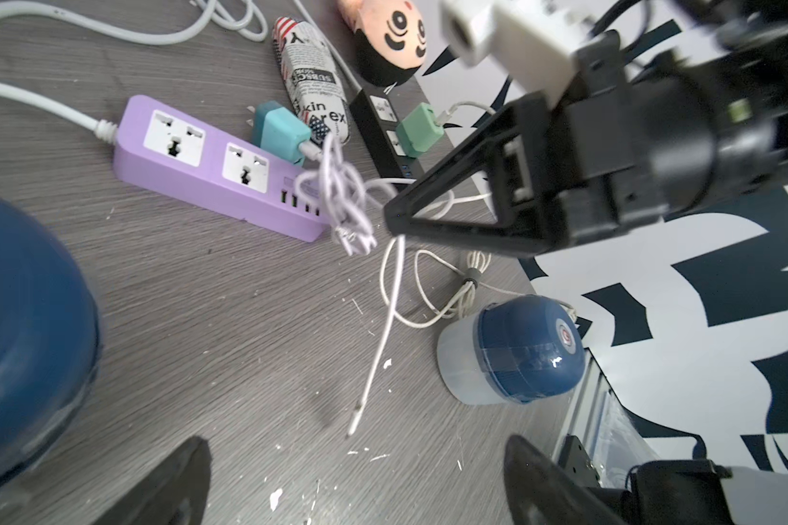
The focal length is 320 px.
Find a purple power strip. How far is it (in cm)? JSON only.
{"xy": [182, 164], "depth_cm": 21.7}
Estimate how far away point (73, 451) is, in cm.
15.8
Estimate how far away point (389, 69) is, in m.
0.45
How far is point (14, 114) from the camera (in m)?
0.20
